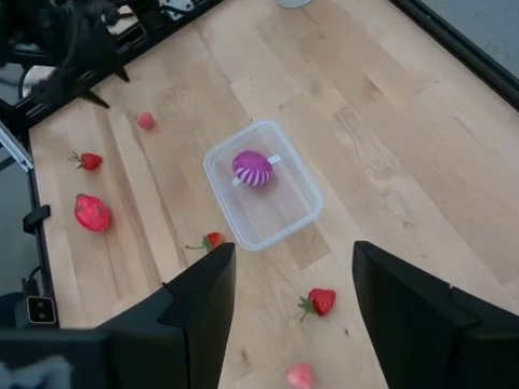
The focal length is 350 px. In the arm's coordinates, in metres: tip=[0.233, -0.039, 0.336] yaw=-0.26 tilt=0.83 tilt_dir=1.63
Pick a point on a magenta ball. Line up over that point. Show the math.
Magenta ball: pixel (252, 168)
Going straight down, the gripper lands at: (363, 326)
Error right in the picture ≈ -0.122 m
Error up in the picture ≈ 0.207 m
Picture right, in the arm's axes = (cos(yaw), sin(yaw)) = (cos(-0.26), sin(-0.26)) = (0.966, -0.257)
Picture up, in the arm's axes = (-sin(yaw), cos(yaw)) = (0.257, 0.966)
Move = error right · picture right + error up · picture up = -0.122 · (0.966, -0.257) + 0.207 · (0.257, 0.966) = (-0.065, 0.231) m
Target = tip + move = (0.233, -0.039) + (-0.065, 0.231) = (0.168, 0.192) m
Length of the move = √((-0.065)² + 0.231²) = 0.240 m
Lined up before moving (within 0.02 m)? 0.240 ≥ 0.02, so no
